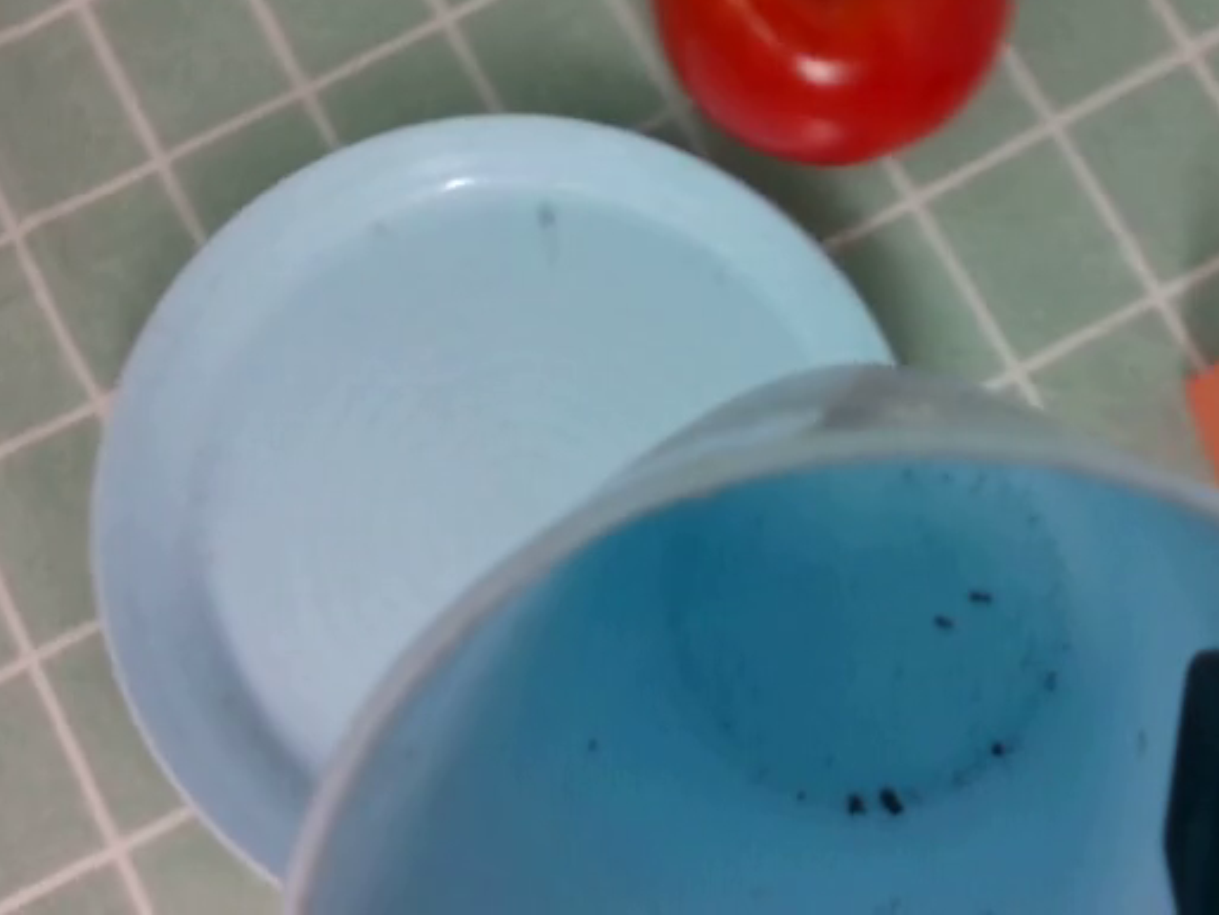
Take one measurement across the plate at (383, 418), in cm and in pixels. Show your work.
True size ≈ 17.9 cm
Edges: (114, 670), (706, 166)
Size in pixels = √((706 − 114)² + (670 − 166)²) = 777 px
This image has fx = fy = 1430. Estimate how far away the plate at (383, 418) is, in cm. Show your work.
Distance = focal length × true size ÷ size in pixels = 1430 × 17.9 ÷ 777 = 32.9 cm
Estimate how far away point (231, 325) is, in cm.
34.8
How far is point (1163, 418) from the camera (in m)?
0.360
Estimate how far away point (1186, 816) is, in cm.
11.2
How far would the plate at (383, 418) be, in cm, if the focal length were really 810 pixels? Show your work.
Distance = focal length × true size ÷ size in pixels = 810 × 17.9 ÷ 777 = 18.7 cm
